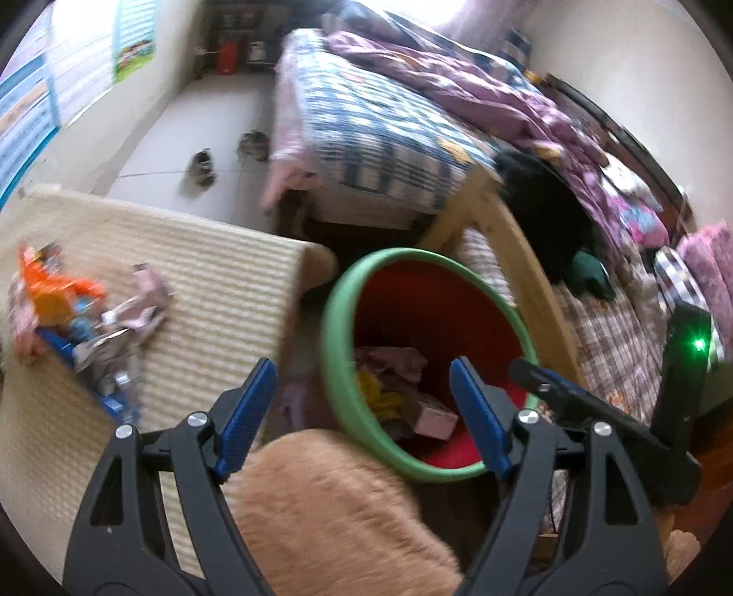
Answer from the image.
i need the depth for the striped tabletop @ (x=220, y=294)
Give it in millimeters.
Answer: 242 mm.
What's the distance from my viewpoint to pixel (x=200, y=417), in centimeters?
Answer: 6.9 cm.
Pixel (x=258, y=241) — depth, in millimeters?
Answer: 285 mm.
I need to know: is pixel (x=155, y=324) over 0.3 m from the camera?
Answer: No.
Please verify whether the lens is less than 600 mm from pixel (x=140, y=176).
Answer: No.
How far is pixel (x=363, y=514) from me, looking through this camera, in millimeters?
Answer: 135 mm.
